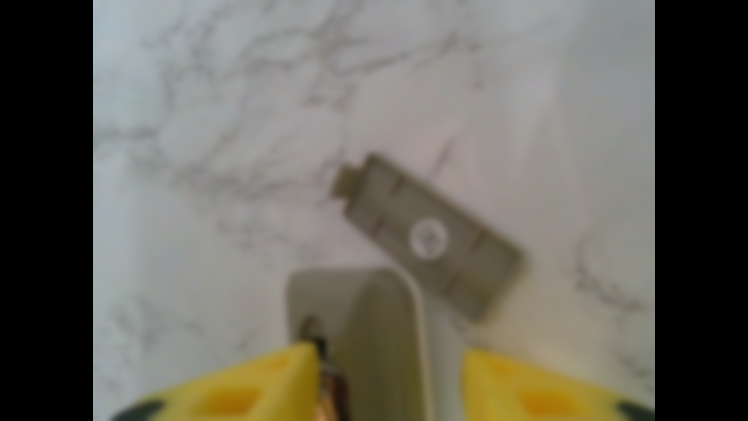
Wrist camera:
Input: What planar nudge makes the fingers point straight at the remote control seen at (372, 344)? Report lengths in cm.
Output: 0.5 to the left and 0.6 up
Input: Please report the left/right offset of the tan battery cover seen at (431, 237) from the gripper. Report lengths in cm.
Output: 1.1 to the right
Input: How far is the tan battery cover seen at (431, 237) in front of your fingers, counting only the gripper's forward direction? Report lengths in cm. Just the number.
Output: 2.2
